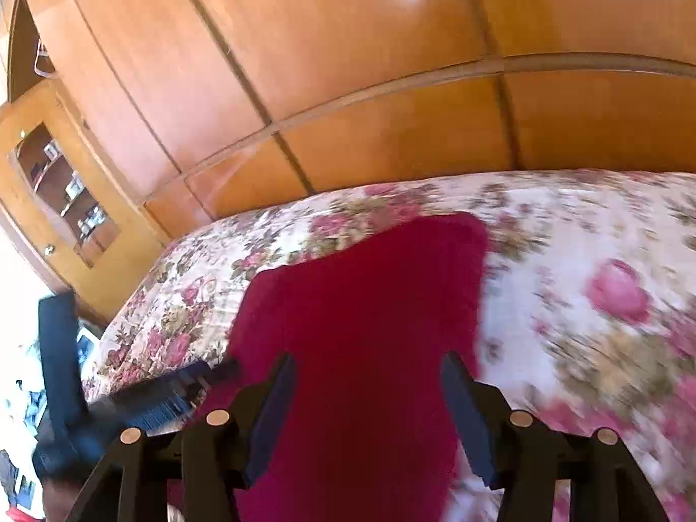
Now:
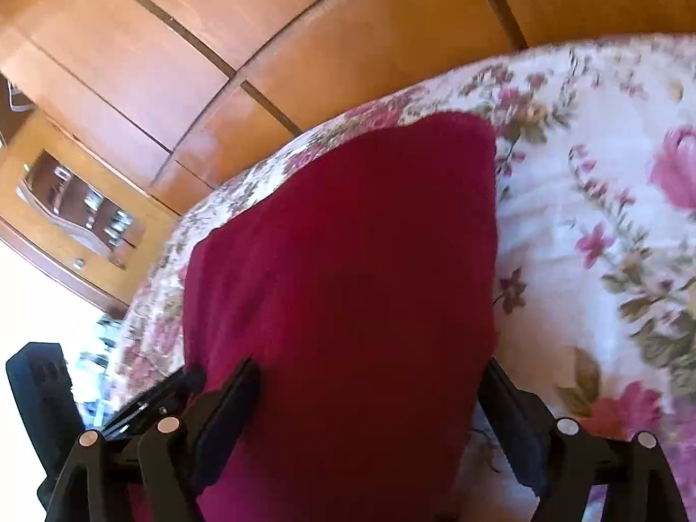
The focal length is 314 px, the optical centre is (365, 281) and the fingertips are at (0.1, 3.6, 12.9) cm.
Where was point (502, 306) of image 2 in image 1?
[481, 358]
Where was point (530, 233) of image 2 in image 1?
[503, 318]
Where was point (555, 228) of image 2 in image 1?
[519, 316]
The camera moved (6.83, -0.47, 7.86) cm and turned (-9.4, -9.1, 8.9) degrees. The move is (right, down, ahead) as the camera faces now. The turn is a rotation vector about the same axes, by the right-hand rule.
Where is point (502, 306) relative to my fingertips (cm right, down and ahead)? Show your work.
Match in image 1: (481, 358)
Lens distortion: too large to triangulate
Depth by eye: about 12.1 cm
Right of the camera: about 5.7 cm
Down from the camera: about 1.0 cm
From the fingertips = (right, down, depth) - fingertips = (5.7, 1.0, 12.1) - (0.1, 3.6, 12.9) = (5.6, -2.6, -0.8) cm
Would the fingertips close on that exact spot? no
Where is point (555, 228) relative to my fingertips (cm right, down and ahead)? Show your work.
Match in image 1: (519, 316)
Lens distortion: large, but it has little effect on this depth
With the camera's turn undone = (519, 316) rotated by (9.4, 9.1, -8.9) degrees = (587, 234)
Shift in x = 587 - 555 = 32 px
Pixels from centre = 587 - 365 = 222 px
Depth = (focal length * move right - pixels from centre * move ahead) / shift = (314 * 6.83 - 222 * 7.86) / 32 = (2144.62 - 1744.92) / 32 = 399.7 / 32 = 12.5 cm
Right of the camera: about 8.8 cm
Down from the camera: about -2.5 cm
From the fingertips = (right, down, depth) - fingertips = (8.8, -2.5, 12.5) - (0.1, 3.6, 12.9) = (8.7, -6.1, -0.4) cm
Would the fingertips close on that exact spot? no
